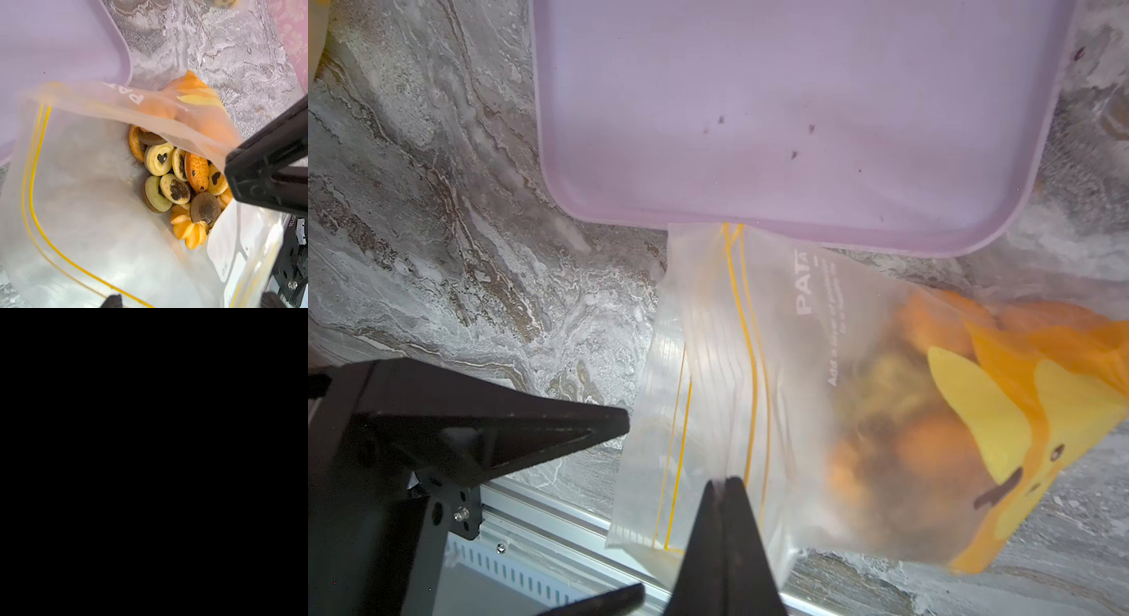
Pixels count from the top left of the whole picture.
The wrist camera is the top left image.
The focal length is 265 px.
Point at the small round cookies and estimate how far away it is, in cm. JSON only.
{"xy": [175, 185], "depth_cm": 22.8}
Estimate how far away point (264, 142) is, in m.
0.087
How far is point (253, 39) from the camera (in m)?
0.443
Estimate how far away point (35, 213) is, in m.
0.170
